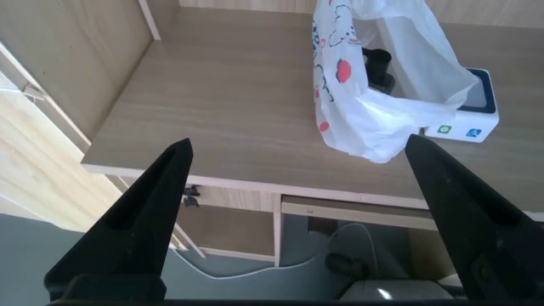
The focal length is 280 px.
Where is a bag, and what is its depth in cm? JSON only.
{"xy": [357, 93], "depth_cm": 32.2}
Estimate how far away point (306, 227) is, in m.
1.10
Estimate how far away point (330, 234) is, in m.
1.09
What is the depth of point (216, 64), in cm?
57.6
